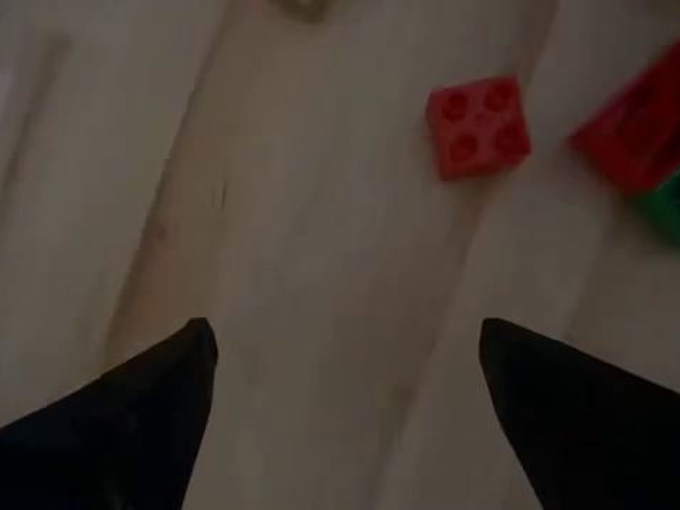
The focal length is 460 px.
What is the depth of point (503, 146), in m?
0.17
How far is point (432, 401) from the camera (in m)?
0.19
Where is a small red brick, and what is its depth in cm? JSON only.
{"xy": [476, 126], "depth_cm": 17.2}
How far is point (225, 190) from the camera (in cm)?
20.7
